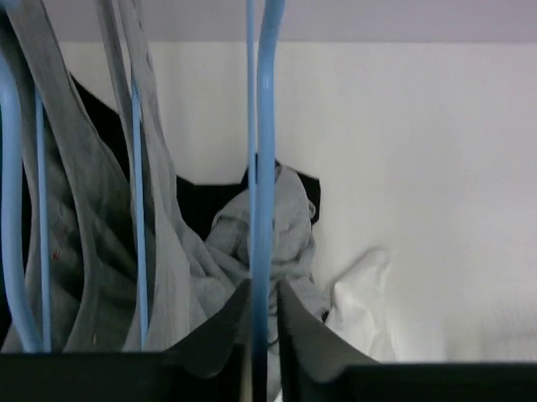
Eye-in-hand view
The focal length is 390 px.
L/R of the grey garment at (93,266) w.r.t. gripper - Left.
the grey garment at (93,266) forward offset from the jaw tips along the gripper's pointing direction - 0.06 m.
